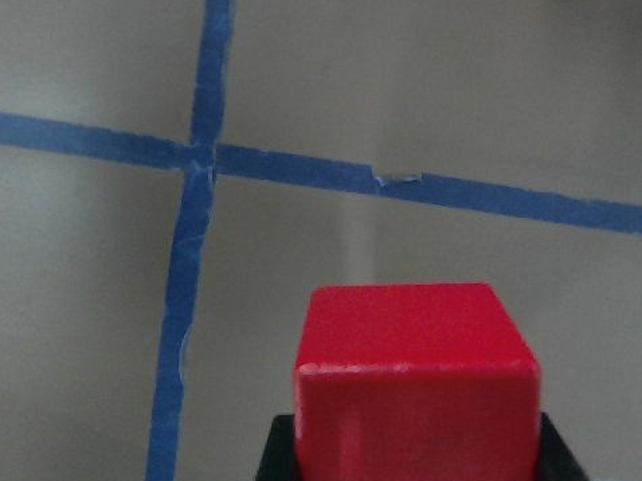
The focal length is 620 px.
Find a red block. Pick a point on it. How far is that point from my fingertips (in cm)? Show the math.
Where the fingertips would meet: pixel (407, 447), depth ≈ 16.0 cm
Red block: pixel (417, 375), depth ≈ 12.7 cm
Ahead = object depth - fingertip depth = 12.7 - 16.0 = -3.3 cm
Right of the fingertips ≈ -0.1 cm
Down from the fingertips ≈ -2.7 cm
Distance = sqrt(ahead^2 + right^2 + down^2) = sqrt((-3.3)^2 + (-0.1)^2 + (-2.7)^2) = 4.3 cm
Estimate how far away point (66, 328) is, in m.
0.206
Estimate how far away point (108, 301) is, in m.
0.205
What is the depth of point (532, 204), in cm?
20.6
